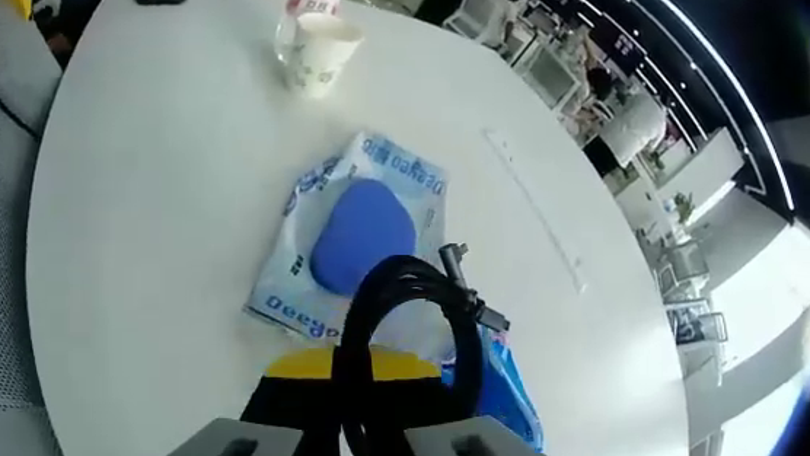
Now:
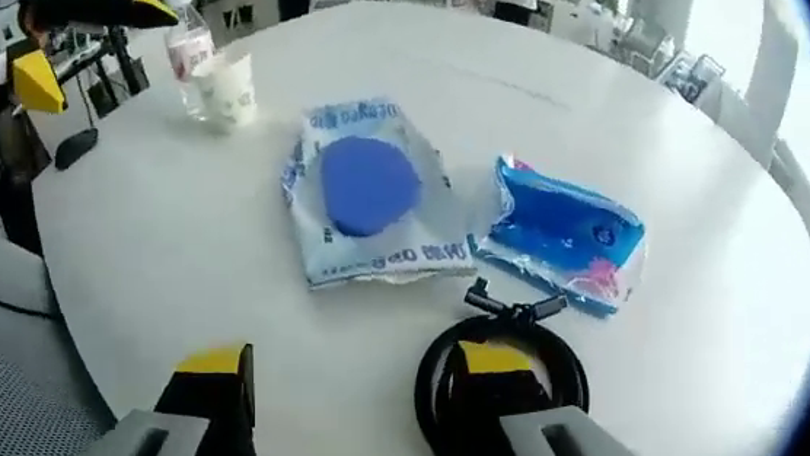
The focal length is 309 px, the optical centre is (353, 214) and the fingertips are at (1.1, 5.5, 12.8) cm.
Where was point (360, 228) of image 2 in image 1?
[329, 280]
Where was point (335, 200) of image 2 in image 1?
[328, 236]
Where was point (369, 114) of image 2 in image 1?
[417, 176]
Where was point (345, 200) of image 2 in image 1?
[335, 243]
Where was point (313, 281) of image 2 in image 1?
[253, 305]
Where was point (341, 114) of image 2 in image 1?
[394, 157]
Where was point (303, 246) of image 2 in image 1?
[271, 260]
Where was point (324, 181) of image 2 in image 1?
[333, 211]
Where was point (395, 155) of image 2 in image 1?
[407, 231]
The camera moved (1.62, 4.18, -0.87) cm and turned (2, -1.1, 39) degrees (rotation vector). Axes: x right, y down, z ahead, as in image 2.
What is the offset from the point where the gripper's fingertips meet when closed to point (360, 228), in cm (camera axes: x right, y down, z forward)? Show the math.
In image 1: (329, 280)
Lens distortion: small
Without the rotation = (329, 280) rotated by (-2, 1.1, -39) degrees = (385, 289)
Parallax in y = 289 - 228 = 61 px
Pixels from centre = 289 - 214 = 75 px
Depth = (focal length * move down - pixels from centre * move ahead) / parallax = (309 * 4.18 - 75 * (-0.87)) / 61 = (1291.62 - (-65.25)) / 61 = 1356.87 / 61 = 22.2 cm
Right of the camera = (x - centre x) * depth / focal length = (360 - 353) * 22.2 / 309 = 0.5 cm
Down from the camera = (y - centre y) * depth / focal length = (228 - 214) * 22.2 / 309 = 1.0 cm
Offset = (right, down, depth) - fingertips = (0.5, 1.0, 22.2) - (1.1, 5.5, 12.8) = (-0.6, -4.5, 9.4) cm
Between the fingers? no
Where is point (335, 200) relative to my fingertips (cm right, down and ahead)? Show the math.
In image 1: (328, 236)
Lens distortion: small
Without the rotation = (328, 236) rotated by (-2, 1.1, -39) degrees = (356, 255)
Parallax in y = 255 - 200 = 55 px
Pixels from centre = 255 - 214 = 41 px
Depth = (focal length * move down - pixels from centre * move ahead) / parallax = (309 * 4.18 - 41 * (-0.87)) / 55 = (1291.62 - (-35.67)) / 55 = 1327.29 / 55 = 24.1 cm
Right of the camera = (x - centre x) * depth / focal length = (335 - 353) * 24.1 / 309 = -1.4 cm
Down from the camera = (y - centre y) * depth / focal length = (200 - 214) * 24.1 / 309 = -1.1 cm
Offset = (right, down, depth) - fingertips = (-1.4, -1.1, 24.1) - (1.1, 5.5, 12.8) = (-2.5, -6.6, 11.3) cm
Between the fingers? no
